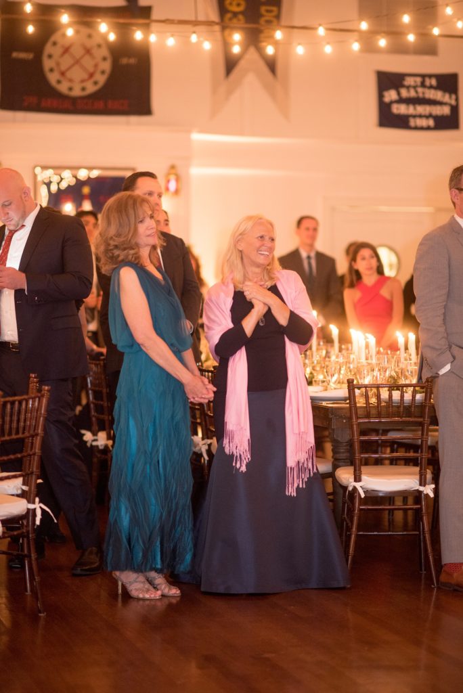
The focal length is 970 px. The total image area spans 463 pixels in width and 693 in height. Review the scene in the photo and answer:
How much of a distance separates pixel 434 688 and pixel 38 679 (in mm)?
1333

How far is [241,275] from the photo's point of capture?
4.59m

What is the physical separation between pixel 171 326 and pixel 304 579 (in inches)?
52.0

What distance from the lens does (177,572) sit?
4516 millimetres

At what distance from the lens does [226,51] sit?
1070 centimetres

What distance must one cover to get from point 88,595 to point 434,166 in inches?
333

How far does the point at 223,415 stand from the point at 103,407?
99.5 inches

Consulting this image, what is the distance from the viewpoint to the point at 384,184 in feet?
37.8

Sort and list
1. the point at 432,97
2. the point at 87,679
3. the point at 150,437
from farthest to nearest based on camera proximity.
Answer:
the point at 432,97 → the point at 150,437 → the point at 87,679

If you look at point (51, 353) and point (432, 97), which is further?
point (432, 97)

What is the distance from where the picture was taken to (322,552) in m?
4.46

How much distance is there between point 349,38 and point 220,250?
116 inches

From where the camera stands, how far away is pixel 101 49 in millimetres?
10406

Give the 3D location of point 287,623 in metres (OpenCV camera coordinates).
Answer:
(0.23, 1.12, 3.92)

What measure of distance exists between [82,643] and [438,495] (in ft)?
6.92

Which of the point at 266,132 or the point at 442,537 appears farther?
the point at 266,132

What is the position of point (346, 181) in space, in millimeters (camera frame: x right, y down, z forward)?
(1354, -1945, 11414)

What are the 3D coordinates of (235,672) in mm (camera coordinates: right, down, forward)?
(15, 1130, 3354)

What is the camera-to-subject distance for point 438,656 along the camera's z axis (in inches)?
137

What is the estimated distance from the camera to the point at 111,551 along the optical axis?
4305mm

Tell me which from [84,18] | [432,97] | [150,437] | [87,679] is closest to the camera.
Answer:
[87,679]

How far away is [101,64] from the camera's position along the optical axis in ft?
34.2

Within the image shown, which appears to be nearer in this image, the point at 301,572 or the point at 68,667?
the point at 68,667
